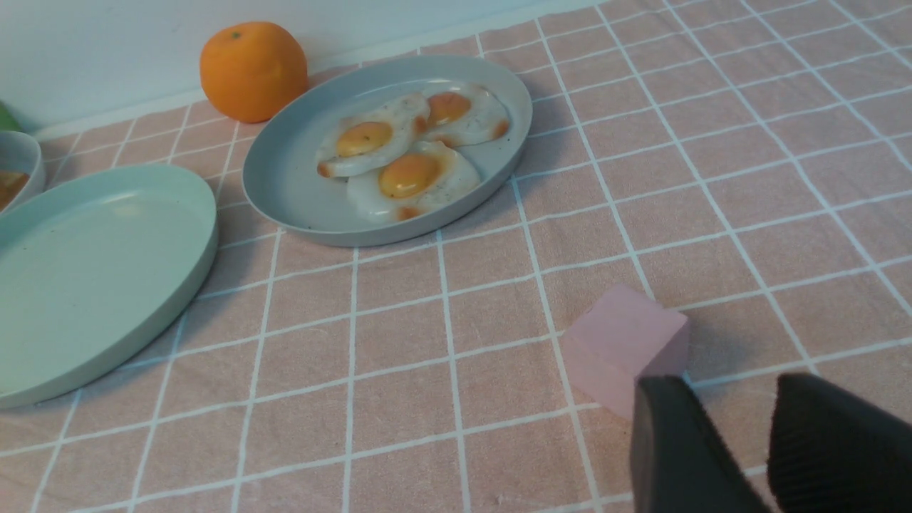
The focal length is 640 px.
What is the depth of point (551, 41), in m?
0.49
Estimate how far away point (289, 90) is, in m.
0.48
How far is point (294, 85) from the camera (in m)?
0.48
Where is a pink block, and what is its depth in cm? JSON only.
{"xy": [625, 340], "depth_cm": 24.0}
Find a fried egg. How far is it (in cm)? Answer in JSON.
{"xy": [429, 177], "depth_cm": 38.3}
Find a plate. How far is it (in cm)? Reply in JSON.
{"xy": [299, 198], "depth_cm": 40.6}
